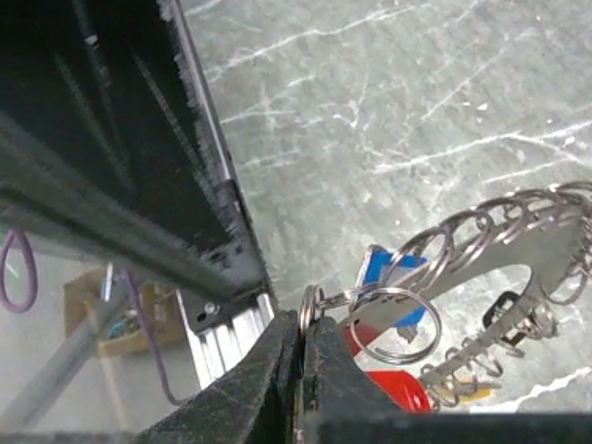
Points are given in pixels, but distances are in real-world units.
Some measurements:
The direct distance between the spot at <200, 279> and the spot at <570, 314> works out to 30.4cm.
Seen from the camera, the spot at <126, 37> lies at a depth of 15.9cm.
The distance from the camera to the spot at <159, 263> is 14.0cm.
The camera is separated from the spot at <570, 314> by 37.4cm.
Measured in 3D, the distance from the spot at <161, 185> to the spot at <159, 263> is 1.8cm.
